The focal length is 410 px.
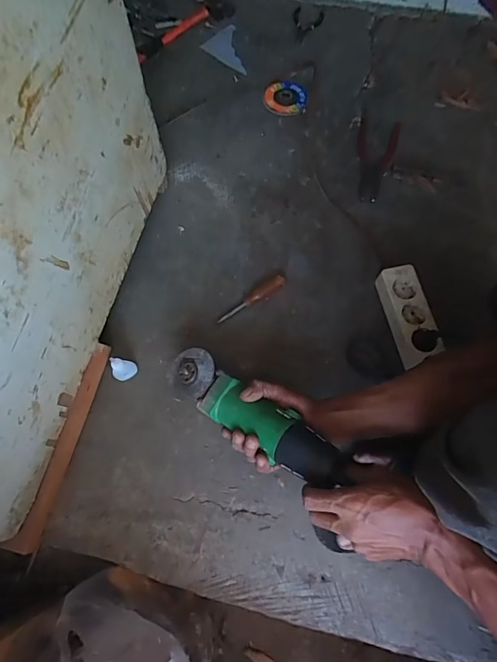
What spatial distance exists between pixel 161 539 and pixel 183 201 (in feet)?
1.84

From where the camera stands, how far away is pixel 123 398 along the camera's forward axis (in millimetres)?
631

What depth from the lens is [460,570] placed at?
353 mm

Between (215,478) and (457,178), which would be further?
(457,178)

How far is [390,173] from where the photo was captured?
0.77 metres

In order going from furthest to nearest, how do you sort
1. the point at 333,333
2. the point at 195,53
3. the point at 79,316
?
the point at 195,53 > the point at 333,333 > the point at 79,316

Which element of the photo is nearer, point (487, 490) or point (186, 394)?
point (487, 490)

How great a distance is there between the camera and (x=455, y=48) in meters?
0.89

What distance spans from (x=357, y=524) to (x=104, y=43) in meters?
0.56

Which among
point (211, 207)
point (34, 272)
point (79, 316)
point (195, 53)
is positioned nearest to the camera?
point (34, 272)

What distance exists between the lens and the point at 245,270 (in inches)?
27.40

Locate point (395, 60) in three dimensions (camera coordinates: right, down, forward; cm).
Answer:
(31.6, -58.1, 87.9)

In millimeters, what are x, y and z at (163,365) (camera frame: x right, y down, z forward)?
(-134, 55, 646)

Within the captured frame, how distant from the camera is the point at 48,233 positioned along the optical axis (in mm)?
433

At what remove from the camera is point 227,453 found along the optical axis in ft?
1.97

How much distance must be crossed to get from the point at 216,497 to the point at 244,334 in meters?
0.25

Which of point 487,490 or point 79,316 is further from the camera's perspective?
point 79,316

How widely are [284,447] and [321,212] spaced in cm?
45.3

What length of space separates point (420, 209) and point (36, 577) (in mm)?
885

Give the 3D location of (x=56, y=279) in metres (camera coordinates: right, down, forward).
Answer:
(-0.220, -0.059, 0.470)

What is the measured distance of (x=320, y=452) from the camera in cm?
46.9

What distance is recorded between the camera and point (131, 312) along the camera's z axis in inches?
26.54

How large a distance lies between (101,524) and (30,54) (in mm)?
552
